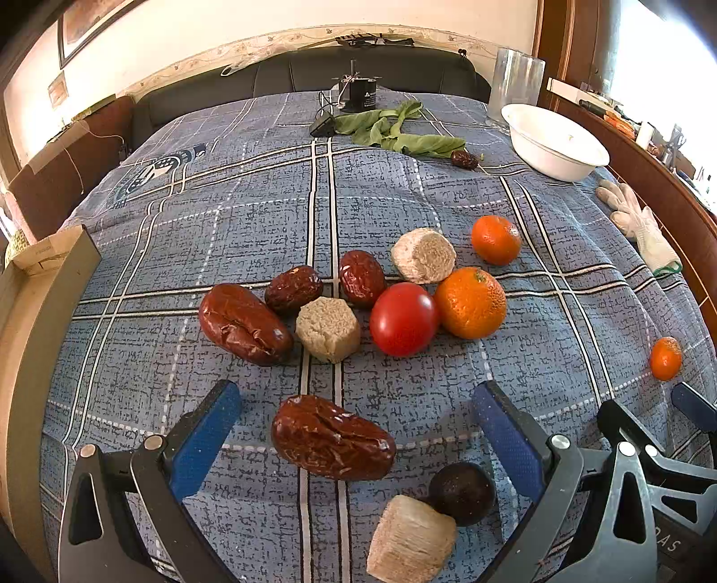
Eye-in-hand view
**Question:** Which has the larger distance to the camera, the dark round fruit at [461, 493] or the tomato? Tell me briefly.
**Answer:** The tomato is more distant.

**Question:** Tell me how far it is between the white bowl at [568, 144] and the tomato at [404, 314]. Measure in m. Tell me briefly.
**Answer:** That's roughly 0.372 m.

**Question:** Looking at the picture, what's the actual width of the tomato (m)? Tell me briefly.
**Answer:** Somewhere near 0.030 m.

